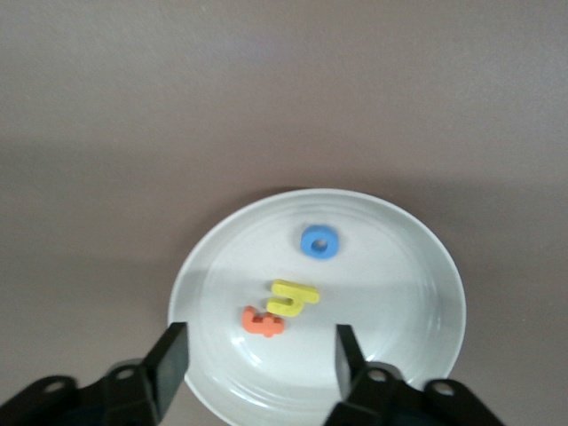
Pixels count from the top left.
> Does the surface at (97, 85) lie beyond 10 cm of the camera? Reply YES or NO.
YES
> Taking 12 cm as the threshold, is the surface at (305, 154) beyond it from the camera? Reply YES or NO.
YES
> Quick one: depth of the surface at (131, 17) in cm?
20.1 cm
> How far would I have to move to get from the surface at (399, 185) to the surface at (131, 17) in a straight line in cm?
19.5 cm
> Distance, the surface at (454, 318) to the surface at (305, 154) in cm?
14.9 cm
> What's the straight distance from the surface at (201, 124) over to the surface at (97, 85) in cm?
6.8 cm
